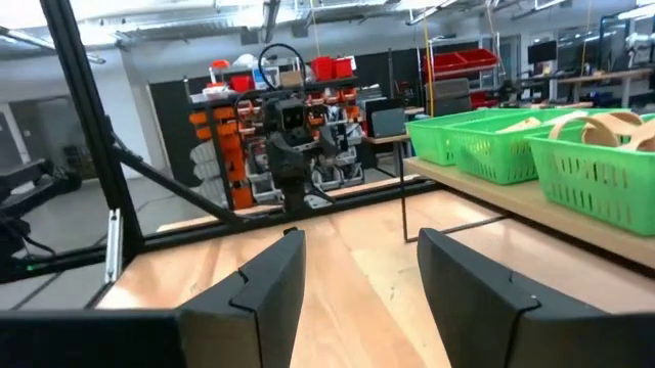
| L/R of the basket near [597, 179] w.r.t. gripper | right |
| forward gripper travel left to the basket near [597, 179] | 117 millimeters |
